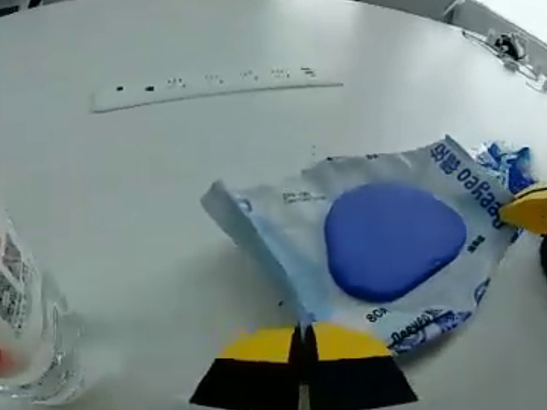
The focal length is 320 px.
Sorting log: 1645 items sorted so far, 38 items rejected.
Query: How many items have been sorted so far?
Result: 1645 items
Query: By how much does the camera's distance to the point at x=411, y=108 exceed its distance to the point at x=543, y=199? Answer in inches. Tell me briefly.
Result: Estimated 8.6 in.
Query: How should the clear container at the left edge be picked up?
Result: Gently, by its sides, keeping it upright.
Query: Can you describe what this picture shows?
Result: A smooth, rounded blue object rests on a crinkled, printed packet on a white table, with a gripper's yellow and black fingers at the bottom edge, a clear container at the left and a long white strip farther back.
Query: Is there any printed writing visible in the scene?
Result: Yes, there is.
